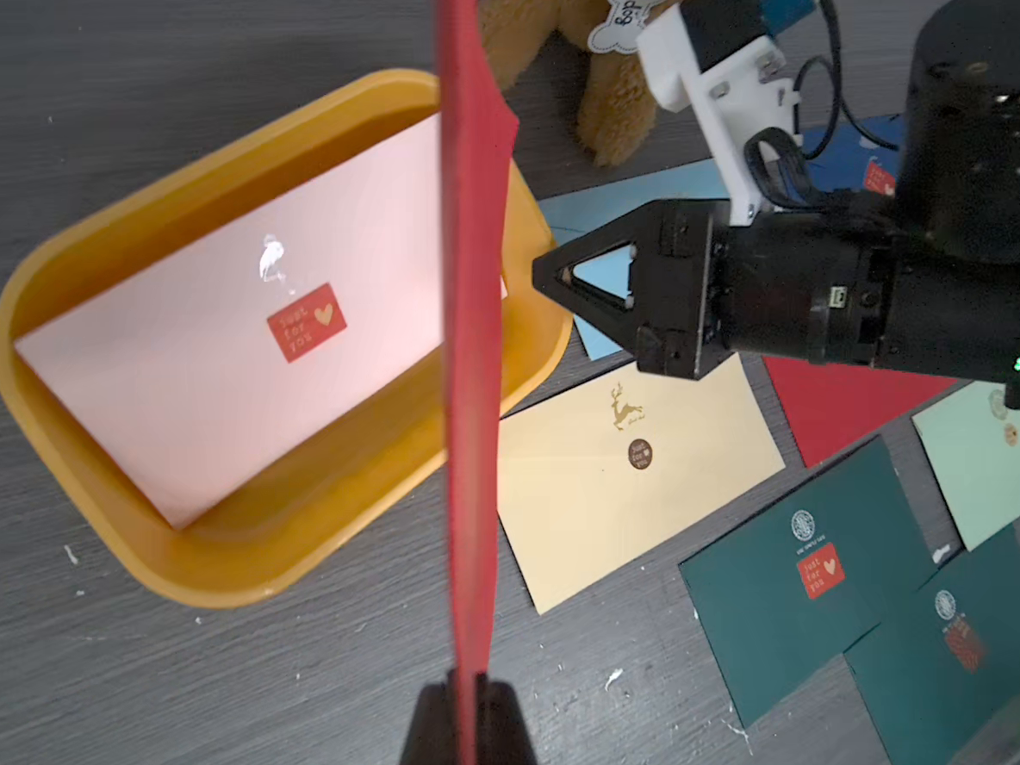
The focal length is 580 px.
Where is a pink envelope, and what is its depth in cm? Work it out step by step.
Pixel: (264, 328)
Edge pixels: (224, 227), (331, 421)
Size in the image = √((331 − 224)² + (421 − 227)²) = 222 px
Real size ≈ 10.2 cm
Distance = focal length × real size / size in the image = 580 × 10.2 / 222 = 26.6 cm
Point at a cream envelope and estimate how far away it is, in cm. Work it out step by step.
Pixel: (626, 457)
Edge pixels: (591, 381), (663, 540)
Size in the image = √((663 − 591)² + (540 − 381)²) = 175 px
Real size ≈ 10.9 cm
Distance = focal length × real size / size in the image = 580 × 10.9 / 175 = 36.1 cm
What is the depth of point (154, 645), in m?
0.29
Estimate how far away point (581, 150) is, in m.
0.42
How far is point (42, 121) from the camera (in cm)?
31.2
